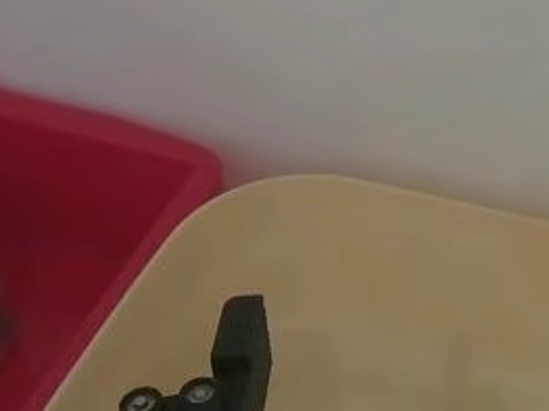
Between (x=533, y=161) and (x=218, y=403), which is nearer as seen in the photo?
(x=218, y=403)

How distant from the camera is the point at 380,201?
0.293 meters

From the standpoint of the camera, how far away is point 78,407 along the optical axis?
243 mm

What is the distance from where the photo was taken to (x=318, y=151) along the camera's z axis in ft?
1.028

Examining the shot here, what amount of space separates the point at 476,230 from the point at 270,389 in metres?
0.101

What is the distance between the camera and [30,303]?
342mm

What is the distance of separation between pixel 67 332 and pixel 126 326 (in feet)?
0.264

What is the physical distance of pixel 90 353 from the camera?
244mm

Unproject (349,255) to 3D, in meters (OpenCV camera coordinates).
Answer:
(0.029, 0.019, 0.312)

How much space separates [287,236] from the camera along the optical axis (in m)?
0.310

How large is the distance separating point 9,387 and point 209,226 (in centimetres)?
9.5

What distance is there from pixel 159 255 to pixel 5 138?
107 millimetres

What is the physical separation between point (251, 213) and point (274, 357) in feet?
0.211

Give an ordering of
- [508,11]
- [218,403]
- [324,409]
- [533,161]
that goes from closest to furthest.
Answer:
[218,403] → [508,11] → [533,161] → [324,409]

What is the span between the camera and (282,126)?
312mm

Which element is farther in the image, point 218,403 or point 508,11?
point 508,11

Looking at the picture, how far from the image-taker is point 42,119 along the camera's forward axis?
330mm

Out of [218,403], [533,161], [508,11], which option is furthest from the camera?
[533,161]

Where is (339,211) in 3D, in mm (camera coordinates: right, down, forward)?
(24, 2, 301)

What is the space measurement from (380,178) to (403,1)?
79 mm

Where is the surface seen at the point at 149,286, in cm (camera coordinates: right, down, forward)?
(-3.8, 2.5, 26.9)

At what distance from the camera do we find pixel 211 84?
31.3 cm

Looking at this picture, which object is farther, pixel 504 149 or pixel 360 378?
pixel 360 378
